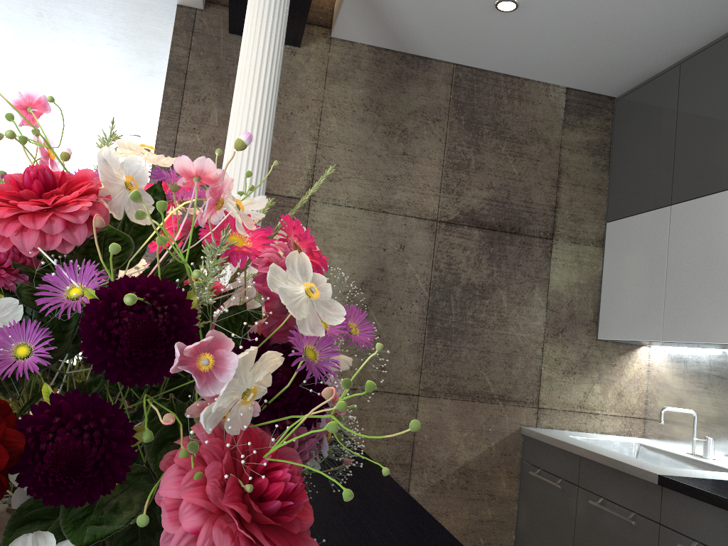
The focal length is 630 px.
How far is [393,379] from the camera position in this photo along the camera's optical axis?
354 cm

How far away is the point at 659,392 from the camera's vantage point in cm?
375

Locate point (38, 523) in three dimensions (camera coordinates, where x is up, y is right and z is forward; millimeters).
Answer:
(-172, -224, 434)

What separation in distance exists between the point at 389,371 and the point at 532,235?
119 centimetres

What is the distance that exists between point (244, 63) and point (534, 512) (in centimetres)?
273

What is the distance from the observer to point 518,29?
3300 millimetres

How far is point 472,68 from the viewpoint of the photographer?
379cm

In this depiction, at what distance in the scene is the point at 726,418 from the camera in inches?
127

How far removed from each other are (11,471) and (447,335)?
10.9ft

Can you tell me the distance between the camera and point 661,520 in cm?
247

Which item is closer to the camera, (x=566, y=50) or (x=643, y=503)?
(x=643, y=503)

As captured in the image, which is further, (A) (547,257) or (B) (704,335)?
(A) (547,257)

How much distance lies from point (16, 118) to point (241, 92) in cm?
479

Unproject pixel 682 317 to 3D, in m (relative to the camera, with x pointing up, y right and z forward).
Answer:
(-0.22, 1.57, 3.11)

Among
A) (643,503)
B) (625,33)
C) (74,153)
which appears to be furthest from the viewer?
(74,153)

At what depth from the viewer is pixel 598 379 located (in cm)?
380

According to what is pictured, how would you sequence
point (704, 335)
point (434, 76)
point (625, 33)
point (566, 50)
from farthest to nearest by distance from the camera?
1. point (434, 76)
2. point (566, 50)
3. point (625, 33)
4. point (704, 335)

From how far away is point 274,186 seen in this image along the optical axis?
3488 mm

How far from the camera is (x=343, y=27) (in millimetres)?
3498

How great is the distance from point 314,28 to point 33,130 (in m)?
3.28

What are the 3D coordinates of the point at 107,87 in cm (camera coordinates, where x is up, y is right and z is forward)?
(144, -198, 487)

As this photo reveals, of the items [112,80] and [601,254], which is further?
[112,80]

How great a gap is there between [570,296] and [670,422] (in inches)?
35.5
